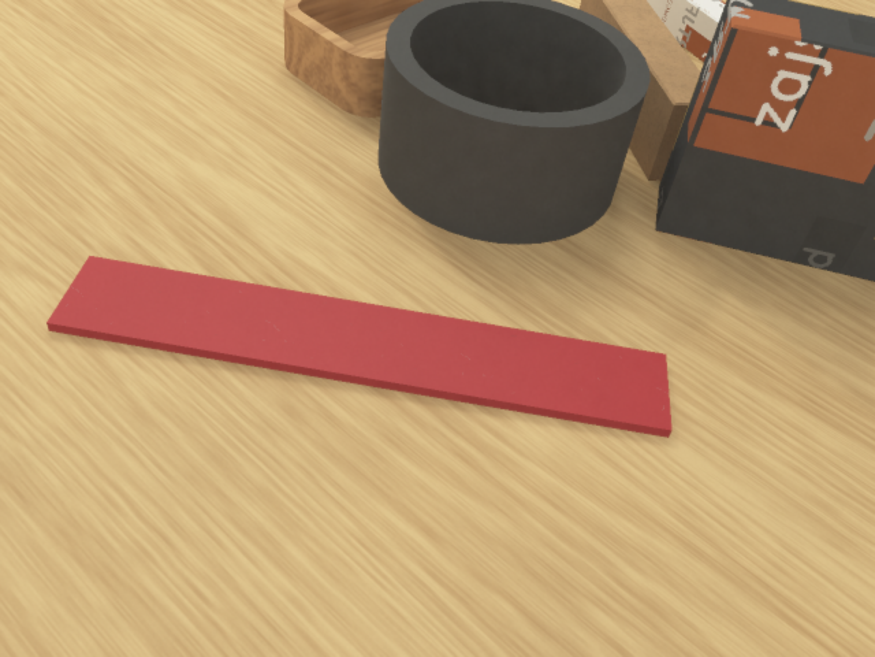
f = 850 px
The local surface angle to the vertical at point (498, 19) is 0°.
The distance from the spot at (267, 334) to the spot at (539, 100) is 0.163m.
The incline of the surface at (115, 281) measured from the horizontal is 0°.
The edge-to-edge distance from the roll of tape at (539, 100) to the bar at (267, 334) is 0.043m.
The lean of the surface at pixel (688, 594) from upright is 90°.
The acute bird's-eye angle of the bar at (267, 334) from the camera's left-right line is 8°.
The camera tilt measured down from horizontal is 46°.
